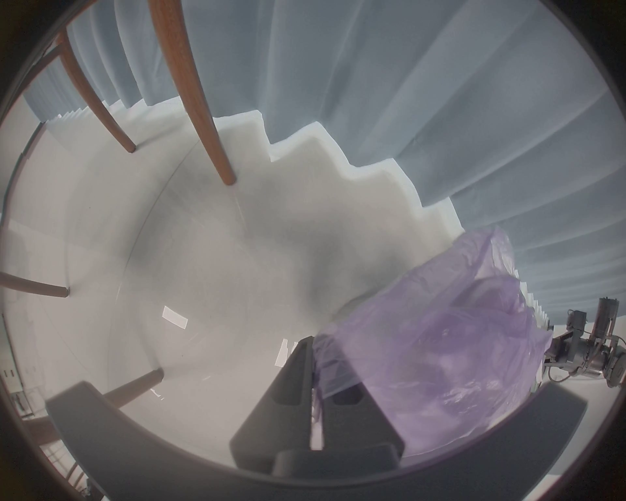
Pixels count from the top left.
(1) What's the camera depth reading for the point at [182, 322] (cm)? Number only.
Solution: 23.3
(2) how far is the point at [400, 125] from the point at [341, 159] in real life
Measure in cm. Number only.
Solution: 15.6
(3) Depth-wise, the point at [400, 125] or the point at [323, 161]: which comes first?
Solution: point at [400, 125]
